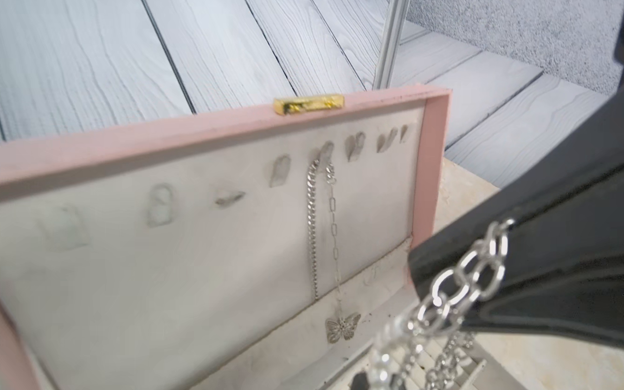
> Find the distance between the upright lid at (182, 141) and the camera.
11.2 cm
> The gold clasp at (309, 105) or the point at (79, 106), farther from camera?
the point at (79, 106)
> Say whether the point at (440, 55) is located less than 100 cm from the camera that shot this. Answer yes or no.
yes
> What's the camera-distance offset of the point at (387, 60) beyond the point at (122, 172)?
59.7 cm
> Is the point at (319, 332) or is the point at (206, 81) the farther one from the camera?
the point at (206, 81)
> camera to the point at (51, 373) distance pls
11.9 cm
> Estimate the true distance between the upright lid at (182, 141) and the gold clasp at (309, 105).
5.1 cm
